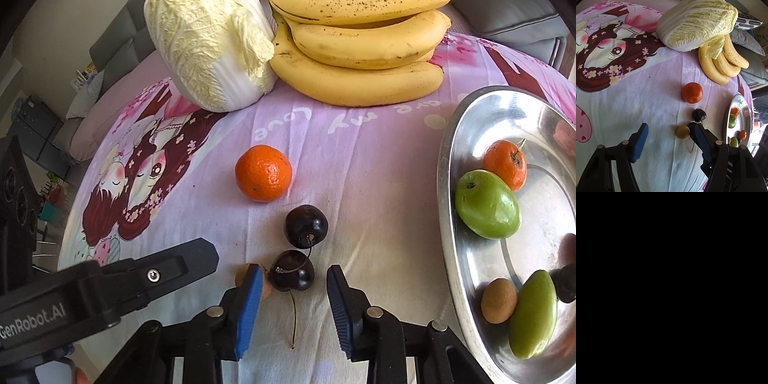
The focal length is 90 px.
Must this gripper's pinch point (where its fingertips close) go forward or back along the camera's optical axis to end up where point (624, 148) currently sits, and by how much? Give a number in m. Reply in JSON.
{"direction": "back", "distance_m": 0.067}

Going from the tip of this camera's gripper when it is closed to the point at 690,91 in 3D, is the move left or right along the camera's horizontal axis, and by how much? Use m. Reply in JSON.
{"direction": "right", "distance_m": 0.033}

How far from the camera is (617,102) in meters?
0.117

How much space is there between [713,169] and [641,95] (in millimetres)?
132

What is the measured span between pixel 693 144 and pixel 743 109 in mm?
276

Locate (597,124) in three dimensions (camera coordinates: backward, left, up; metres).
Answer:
(-0.093, 0.108, -0.040)

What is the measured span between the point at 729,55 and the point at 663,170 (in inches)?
11.19

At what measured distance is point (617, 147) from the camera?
0.060 m

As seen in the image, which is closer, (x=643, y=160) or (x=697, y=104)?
(x=643, y=160)

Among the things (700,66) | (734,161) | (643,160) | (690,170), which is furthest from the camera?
(700,66)

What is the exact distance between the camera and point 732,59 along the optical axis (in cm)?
18.4

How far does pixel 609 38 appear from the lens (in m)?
0.125

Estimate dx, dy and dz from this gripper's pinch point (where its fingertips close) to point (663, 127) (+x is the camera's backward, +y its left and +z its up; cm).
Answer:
(-1.2, 1.2, -0.7)

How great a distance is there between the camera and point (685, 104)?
170mm

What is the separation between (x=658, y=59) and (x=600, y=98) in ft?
0.410

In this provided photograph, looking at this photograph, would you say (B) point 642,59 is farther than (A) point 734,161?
Yes

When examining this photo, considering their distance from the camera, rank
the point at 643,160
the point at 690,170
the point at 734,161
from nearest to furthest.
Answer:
the point at 734,161 < the point at 643,160 < the point at 690,170

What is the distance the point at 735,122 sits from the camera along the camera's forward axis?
0.192 m

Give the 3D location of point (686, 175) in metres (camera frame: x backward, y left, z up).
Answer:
(-0.129, -0.030, -0.158)

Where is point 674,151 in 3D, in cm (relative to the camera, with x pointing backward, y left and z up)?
(-13.6, -0.4, -9.5)

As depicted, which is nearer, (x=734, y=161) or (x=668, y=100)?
(x=734, y=161)

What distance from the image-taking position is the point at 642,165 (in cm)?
10.6

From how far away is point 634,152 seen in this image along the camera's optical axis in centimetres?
6.0

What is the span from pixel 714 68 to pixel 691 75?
0.072 m

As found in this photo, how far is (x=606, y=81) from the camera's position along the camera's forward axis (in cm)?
11.5

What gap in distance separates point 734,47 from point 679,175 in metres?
0.690

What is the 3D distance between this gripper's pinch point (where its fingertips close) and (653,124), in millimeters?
28
